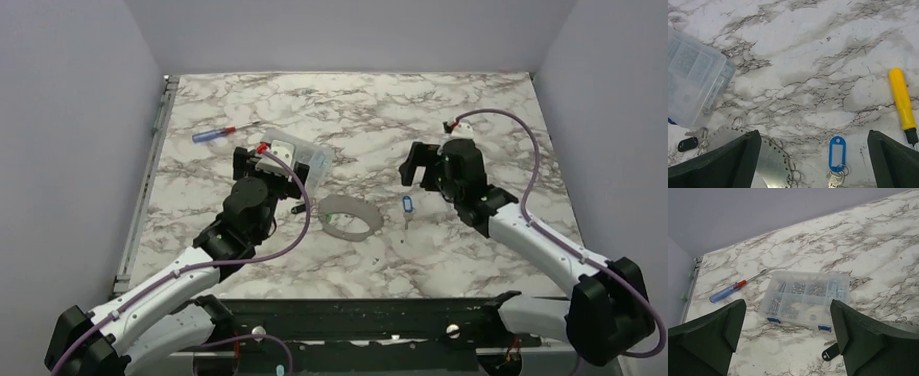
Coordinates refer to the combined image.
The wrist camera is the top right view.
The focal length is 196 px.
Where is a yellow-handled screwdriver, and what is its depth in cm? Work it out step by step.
Pixel: (902, 104)
Opposite edges: (894, 68), (914, 146)
Size in pixels = sqrt((914 - 894)^2 + (146 - 68)^2) = 81 px
Real size ≈ 10.3 cm
Distance from the camera = focal length * real size / size in pixels = 196 * 10.3 / 81 = 24.9 cm
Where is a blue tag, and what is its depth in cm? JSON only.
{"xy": [836, 152], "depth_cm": 27.1}
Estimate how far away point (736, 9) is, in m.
0.368
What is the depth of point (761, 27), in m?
0.345
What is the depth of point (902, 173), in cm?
8.8
